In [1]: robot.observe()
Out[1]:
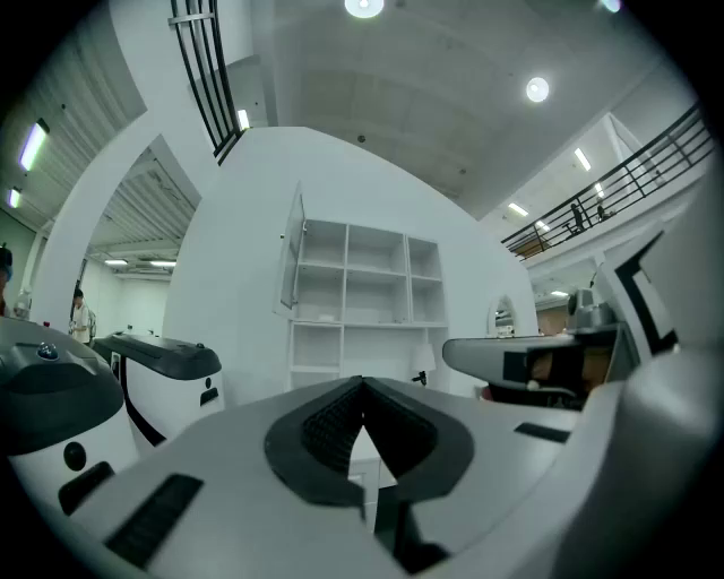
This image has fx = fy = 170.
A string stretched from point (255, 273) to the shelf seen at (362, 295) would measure 0.81 meters.
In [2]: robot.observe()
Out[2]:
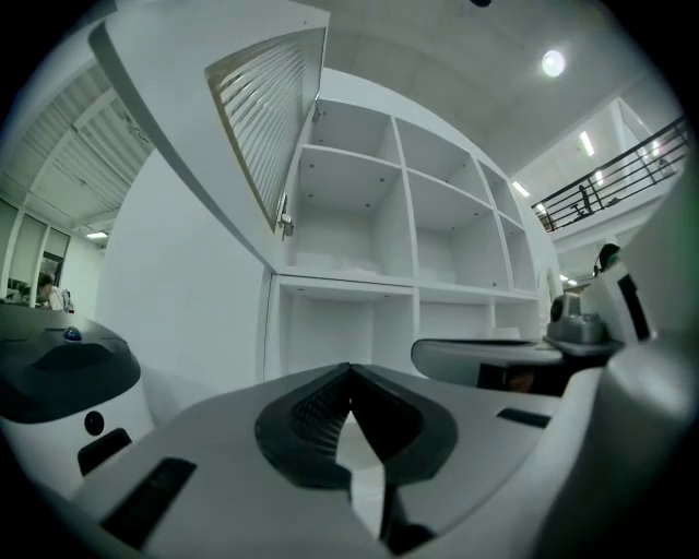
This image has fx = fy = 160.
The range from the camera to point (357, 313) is 0.53 meters.
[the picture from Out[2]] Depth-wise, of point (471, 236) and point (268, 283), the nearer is point (268, 283).
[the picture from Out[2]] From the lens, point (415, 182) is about 0.43 meters away.
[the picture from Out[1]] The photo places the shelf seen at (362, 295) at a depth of 1.24 meters.
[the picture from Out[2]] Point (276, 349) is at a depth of 0.27 meters.
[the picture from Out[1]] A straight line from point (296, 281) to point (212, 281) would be 0.75 meters long.
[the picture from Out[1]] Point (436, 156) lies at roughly 2.71 meters from the camera.
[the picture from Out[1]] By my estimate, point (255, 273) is 1.14 meters from the camera.
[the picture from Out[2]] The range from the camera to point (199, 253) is 0.48 meters.
